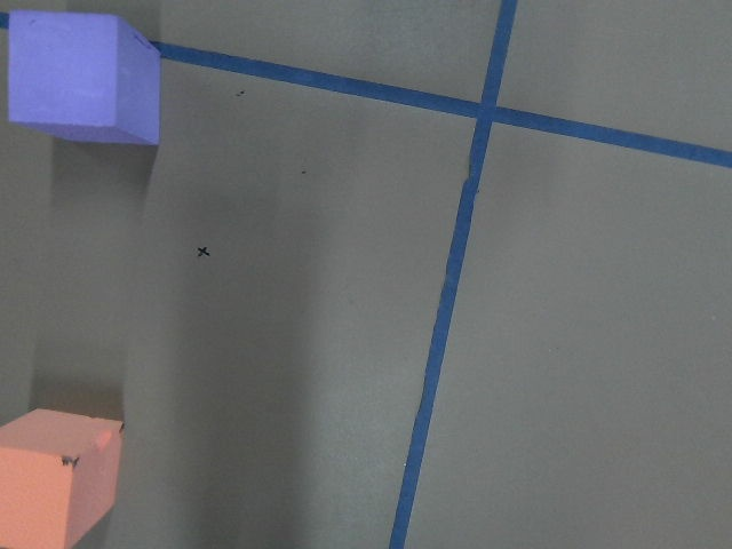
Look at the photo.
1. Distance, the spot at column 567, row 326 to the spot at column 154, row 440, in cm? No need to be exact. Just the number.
29
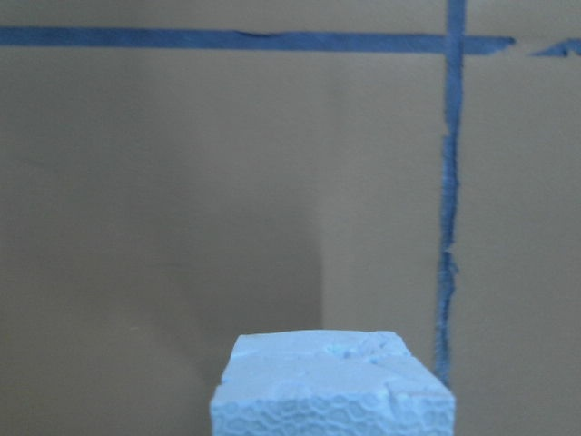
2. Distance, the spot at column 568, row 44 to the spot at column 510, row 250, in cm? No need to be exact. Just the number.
11
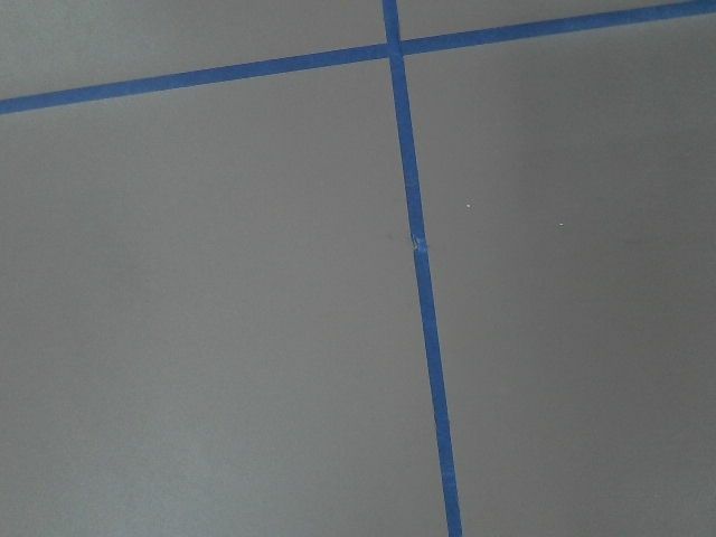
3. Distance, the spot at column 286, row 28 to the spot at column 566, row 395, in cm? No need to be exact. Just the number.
32
